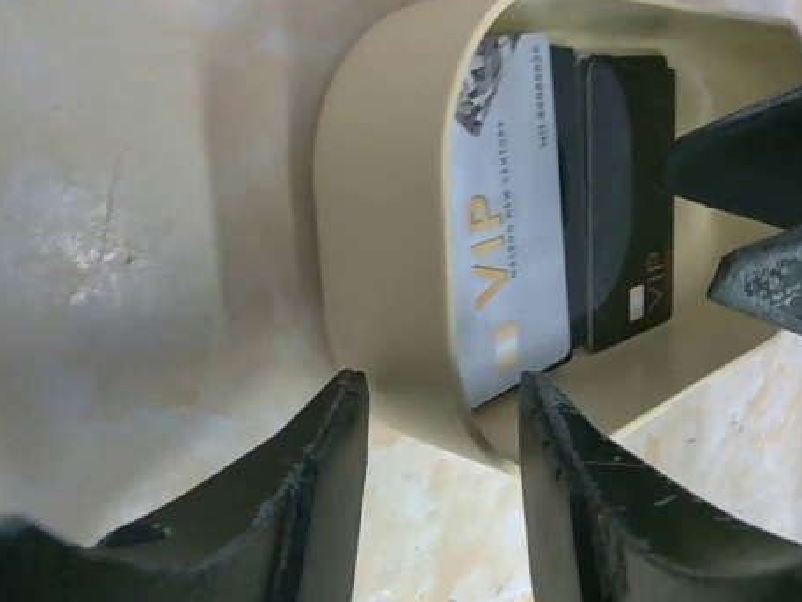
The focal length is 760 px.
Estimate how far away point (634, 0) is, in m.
0.168
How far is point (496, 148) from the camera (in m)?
0.178
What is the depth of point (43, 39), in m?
0.119
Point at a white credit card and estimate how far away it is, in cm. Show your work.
Location: (503, 143)
Opposite edges: (494, 37), (516, 385)
Span in pixels = √((516 − 494)² + (385 − 37)²) = 349 px
Physical span ≈ 8.5 cm
Distance from the camera = focal length × physical span / span in pixels = 760 × 8.5 / 349 = 18.5 cm
